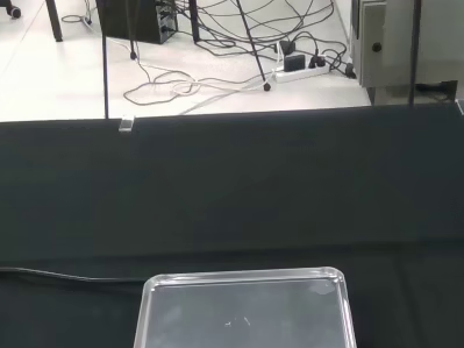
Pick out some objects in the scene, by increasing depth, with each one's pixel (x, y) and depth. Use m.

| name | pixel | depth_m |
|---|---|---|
| white power strip | [280, 77] | 2.957 |
| black power adapter | [298, 62] | 3.019 |

